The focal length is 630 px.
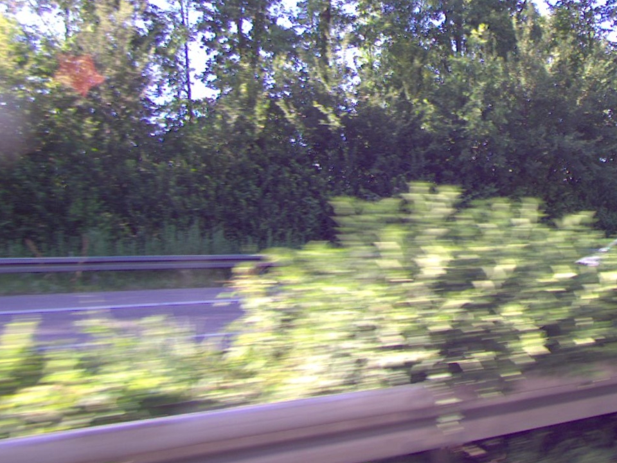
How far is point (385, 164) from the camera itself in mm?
21044

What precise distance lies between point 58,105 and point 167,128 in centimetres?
335

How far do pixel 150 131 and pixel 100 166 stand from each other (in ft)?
17.0

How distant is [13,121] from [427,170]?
12374mm

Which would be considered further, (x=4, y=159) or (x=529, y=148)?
(x=529, y=148)

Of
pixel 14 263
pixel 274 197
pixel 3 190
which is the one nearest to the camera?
pixel 14 263

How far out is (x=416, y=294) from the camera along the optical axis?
2.80 metres

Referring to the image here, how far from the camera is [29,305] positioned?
12.2 m

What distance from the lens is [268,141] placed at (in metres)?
20.3

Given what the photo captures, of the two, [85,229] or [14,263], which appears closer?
[14,263]

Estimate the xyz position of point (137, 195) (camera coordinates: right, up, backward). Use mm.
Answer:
(-4495, 949, -17957)

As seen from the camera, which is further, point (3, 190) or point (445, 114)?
point (445, 114)

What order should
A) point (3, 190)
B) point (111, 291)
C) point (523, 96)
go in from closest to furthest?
point (111, 291) < point (3, 190) < point (523, 96)

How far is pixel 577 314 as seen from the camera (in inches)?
115

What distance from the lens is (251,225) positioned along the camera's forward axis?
19142 mm

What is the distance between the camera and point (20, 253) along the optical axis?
15.2 m

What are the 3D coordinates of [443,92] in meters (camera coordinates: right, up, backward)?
(4.90, 4.88, -22.44)

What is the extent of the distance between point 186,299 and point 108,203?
607cm

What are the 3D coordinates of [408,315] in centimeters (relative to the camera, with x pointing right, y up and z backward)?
(43, -34, -267)

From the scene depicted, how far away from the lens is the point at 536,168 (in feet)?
76.4

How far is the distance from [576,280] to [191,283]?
43.5ft

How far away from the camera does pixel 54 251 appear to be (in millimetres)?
15395

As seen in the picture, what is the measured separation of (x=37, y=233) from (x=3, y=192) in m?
1.37
